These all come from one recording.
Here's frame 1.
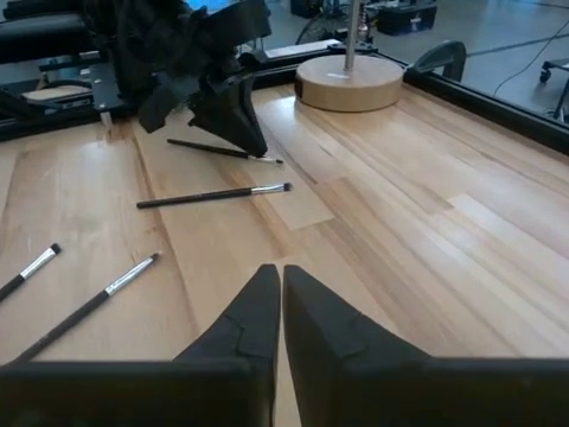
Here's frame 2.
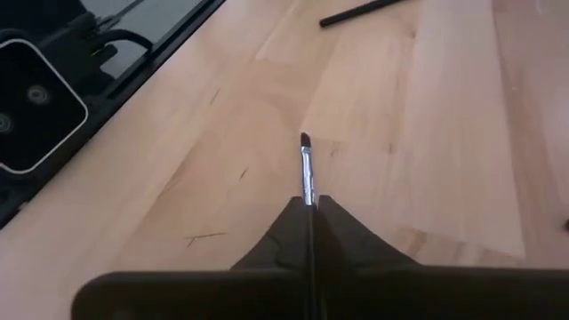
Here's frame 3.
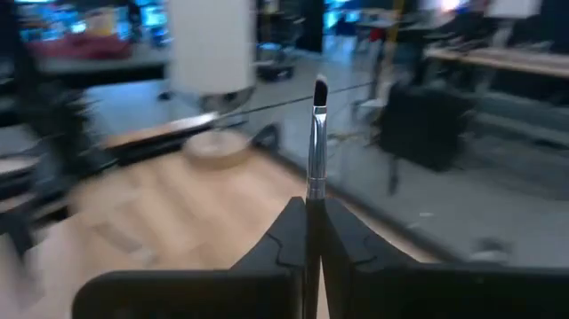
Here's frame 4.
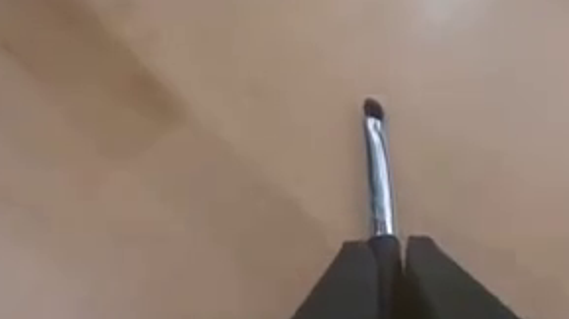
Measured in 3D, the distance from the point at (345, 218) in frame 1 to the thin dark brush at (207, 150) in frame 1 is 17.9 cm.
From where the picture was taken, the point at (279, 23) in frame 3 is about 414.5 cm away.
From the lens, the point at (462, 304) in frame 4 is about 8.1 cm away.
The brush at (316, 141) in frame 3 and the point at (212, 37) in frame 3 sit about 47.7 cm from each other.
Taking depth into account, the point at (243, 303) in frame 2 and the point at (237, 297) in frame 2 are 0.1 cm apart.
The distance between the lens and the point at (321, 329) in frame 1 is 7.1 cm.
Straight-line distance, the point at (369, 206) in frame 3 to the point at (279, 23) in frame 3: 418.3 cm.
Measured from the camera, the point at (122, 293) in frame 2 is 3.5 cm away.
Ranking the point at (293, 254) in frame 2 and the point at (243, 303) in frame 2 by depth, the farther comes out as the point at (293, 254) in frame 2.
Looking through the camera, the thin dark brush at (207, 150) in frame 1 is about 41.7 cm away.
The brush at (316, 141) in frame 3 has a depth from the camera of 10.1 cm.
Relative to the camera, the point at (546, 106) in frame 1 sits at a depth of 251.8 cm.
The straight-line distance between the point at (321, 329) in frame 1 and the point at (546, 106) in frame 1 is 299.1 cm.
